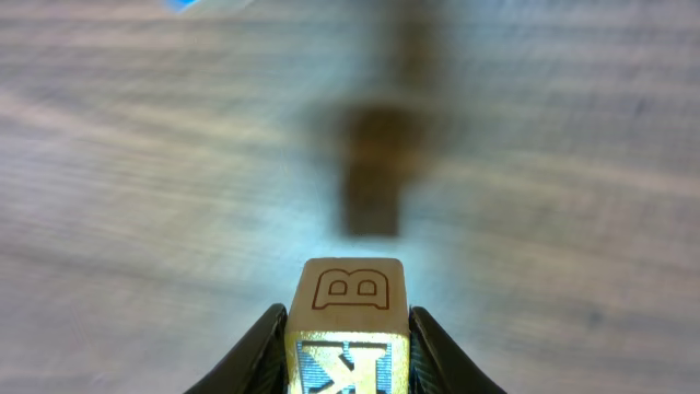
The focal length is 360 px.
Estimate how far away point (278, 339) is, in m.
0.080
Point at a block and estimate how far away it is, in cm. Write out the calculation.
Position in the image: (346, 329)
Edge pixels: (286, 326), (407, 326)
Apparent size = 407 - 286 = 121 px
Physical size ≈ 2.8 cm
Depth = focal length · physical size / apparent size = 360 · 2.8 / 121 = 8.3 cm
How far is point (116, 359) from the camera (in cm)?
18.9
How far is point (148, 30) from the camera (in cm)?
10.8
